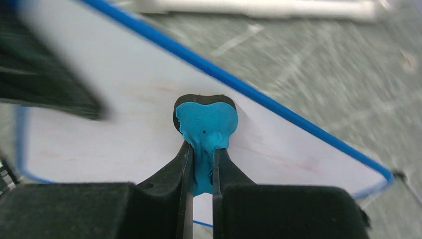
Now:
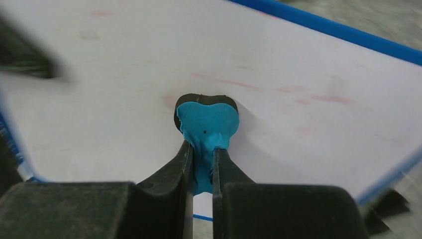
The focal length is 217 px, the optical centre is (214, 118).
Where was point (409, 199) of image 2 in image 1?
[369, 216]
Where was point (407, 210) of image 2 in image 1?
[369, 226]
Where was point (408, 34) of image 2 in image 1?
[393, 73]
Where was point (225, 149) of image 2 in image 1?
on the gripper
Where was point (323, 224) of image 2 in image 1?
on the gripper
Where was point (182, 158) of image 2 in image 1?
on the gripper
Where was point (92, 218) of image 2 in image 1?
on the gripper
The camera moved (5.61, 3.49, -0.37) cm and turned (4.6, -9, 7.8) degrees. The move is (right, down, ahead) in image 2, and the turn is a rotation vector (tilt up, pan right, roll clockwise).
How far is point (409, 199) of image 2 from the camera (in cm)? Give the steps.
Match in image 1: (369, 216)
Lens distortion: small
Corrected for the turn = (369, 216) rotated by (-4.6, 9, -7.8) degrees = (452, 225)
Disparity in x = 452 − 409 = 43 px
Pixels from centre = 452 − 214 = 238 px
Depth = (focal length × move right − pixels from centre × move ahead) / disparity = (217 × 5.61 − 238 × (-0.37)) / 43 = (1217.37 − (-88.06)) / 43 = 1305.43 / 43 = 30.4 cm
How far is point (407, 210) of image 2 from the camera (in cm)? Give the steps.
Match in image 1: (369, 226)
Lens distortion: small
Corrected for the turn = (369, 226) rotated by (-4.6, 9, -7.8) degrees = (455, 238)
Disparity in x = 455 − 407 = 48 px
Pixels from centre = 455 − 214 = 241 px
Depth = (focal length × move right − pixels from centre × move ahead) / disparity = (217 × 5.61 − 241 × (-0.37)) / 48 = (1217.37 − (-89.17)) / 48 = 1306.54 / 48 = 27.2 cm
